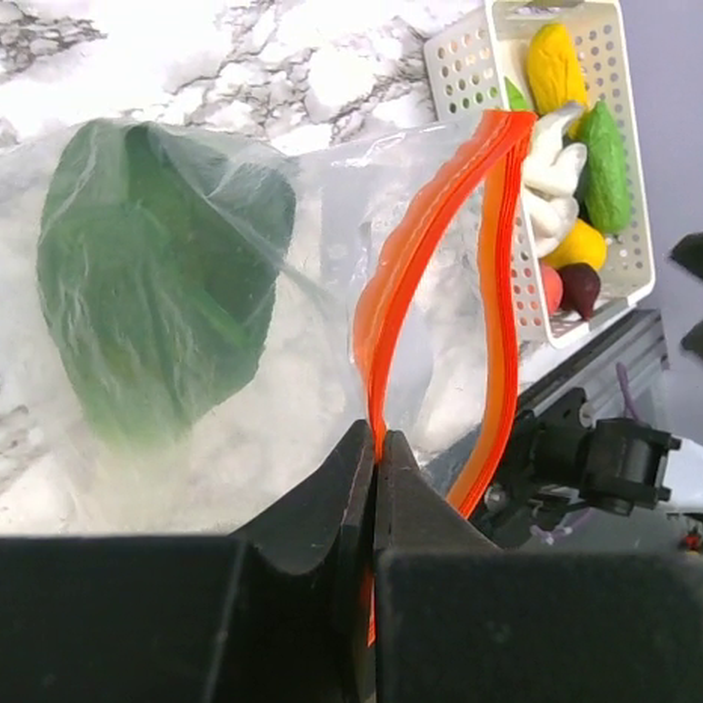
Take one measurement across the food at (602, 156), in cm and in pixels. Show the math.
Real span ≈ 12.7 cm
Edge pixels: (596, 105), (611, 232)
Apparent span = sqrt((611 - 596)^2 + (232 - 105)^2) = 128 px
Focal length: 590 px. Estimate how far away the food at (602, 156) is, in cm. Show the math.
Distance from the camera = focal length * real span / apparent span = 590 * 12.7 / 128 = 58.5 cm
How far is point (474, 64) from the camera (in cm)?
47.3
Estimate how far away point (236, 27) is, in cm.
40.1
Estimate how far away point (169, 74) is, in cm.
37.4
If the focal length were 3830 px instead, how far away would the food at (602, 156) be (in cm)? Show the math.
Distance from the camera = focal length * real span / apparent span = 3830 * 12.7 / 128 = 380.0 cm
